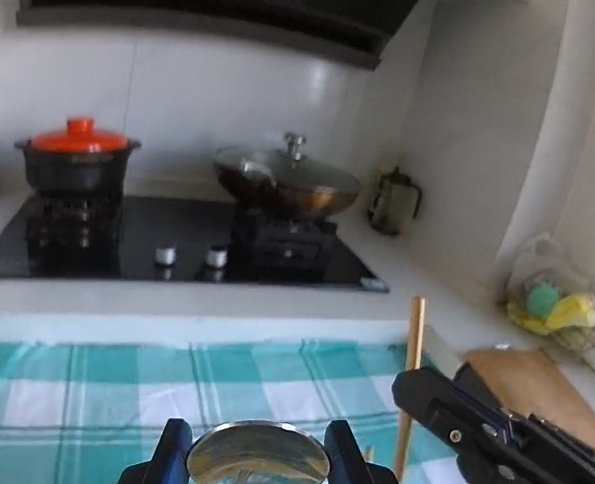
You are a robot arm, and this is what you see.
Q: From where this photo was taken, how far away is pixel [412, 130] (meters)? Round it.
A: 1.16 m
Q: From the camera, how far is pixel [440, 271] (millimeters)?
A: 991 mm
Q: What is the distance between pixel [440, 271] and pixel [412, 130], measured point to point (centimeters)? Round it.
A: 43 cm
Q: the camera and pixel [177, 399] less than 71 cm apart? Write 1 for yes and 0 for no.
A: 1
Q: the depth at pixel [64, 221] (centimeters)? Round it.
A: 67 cm
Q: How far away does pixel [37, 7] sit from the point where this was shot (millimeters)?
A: 672 mm
